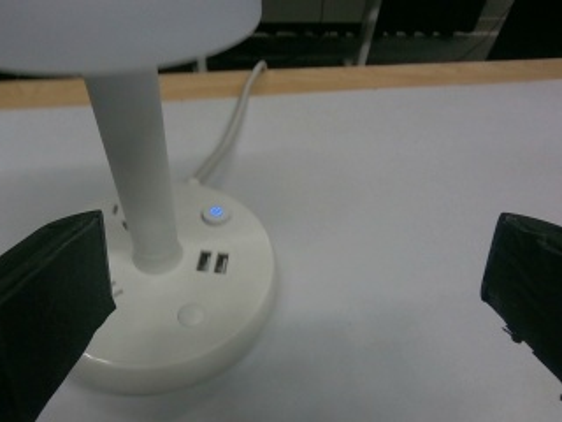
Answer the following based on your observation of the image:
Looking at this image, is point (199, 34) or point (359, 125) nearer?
point (199, 34)

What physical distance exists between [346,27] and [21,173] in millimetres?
1621

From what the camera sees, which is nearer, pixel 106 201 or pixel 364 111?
pixel 106 201

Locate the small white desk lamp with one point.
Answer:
[181,291]

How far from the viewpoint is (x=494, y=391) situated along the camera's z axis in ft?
0.616

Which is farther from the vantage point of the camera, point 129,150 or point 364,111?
point 364,111

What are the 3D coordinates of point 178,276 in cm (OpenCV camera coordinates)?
(-4.9, 3.1, 17.8)

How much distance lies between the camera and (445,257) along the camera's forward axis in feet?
0.808

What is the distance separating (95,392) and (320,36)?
5.725 feet

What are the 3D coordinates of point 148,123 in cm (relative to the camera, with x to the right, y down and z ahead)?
(-4.6, -3.0, 13.0)

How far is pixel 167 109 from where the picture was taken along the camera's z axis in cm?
33.8

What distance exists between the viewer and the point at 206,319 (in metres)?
0.165

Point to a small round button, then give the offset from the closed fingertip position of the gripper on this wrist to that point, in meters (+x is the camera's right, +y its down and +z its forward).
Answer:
(213, 213), offset (-0.041, -0.006, 0.095)

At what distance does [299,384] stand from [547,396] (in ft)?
0.393

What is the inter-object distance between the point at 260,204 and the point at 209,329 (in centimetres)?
11.6

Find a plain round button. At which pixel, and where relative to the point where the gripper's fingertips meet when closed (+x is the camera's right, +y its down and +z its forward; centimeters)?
(190, 313), offset (-4.3, 3.8, 5.2)

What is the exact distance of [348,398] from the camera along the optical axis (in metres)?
0.177

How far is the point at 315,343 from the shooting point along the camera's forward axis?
0.194 meters

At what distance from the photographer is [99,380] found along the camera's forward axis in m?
0.152

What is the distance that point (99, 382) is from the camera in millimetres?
153
